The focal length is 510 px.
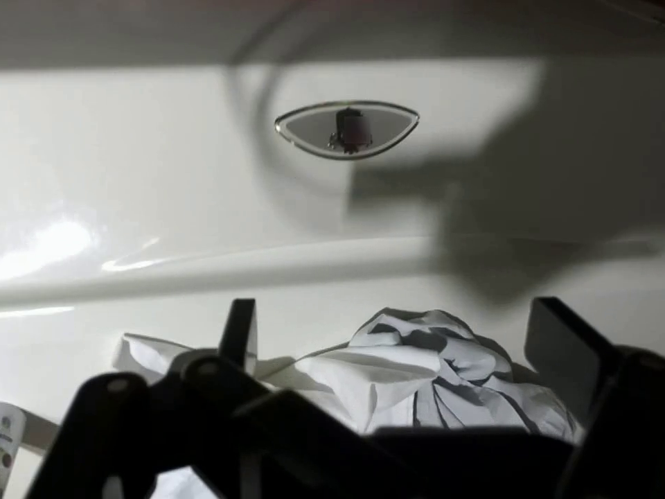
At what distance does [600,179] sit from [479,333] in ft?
0.47

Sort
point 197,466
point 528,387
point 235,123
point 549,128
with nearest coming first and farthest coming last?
point 197,466 < point 235,123 < point 549,128 < point 528,387

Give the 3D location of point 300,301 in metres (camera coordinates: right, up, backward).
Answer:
(-0.022, -0.036, -0.355)

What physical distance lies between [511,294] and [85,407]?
347 mm

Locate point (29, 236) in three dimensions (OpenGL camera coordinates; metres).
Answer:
(-0.191, 0.008, -0.308)

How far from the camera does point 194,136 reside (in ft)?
1.03

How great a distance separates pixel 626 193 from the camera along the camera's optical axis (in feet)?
1.26

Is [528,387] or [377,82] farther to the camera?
[528,387]

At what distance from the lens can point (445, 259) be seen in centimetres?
36.9

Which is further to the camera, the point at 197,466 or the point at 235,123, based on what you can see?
the point at 235,123

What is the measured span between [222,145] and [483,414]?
279mm

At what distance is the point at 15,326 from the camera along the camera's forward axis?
317mm

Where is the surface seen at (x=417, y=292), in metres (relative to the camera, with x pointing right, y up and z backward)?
(0.061, -0.031, -0.373)

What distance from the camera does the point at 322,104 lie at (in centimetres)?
32.8

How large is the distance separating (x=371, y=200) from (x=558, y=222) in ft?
0.47

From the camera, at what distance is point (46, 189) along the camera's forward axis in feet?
1.00

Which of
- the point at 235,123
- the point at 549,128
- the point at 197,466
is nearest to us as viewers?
the point at 197,466

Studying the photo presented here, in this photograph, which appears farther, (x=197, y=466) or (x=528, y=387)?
(x=528, y=387)

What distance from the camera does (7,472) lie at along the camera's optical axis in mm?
330

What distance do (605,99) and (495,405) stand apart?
236 millimetres

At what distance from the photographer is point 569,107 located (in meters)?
0.36

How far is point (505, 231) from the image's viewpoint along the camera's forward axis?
0.38 m

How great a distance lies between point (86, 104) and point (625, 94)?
356mm
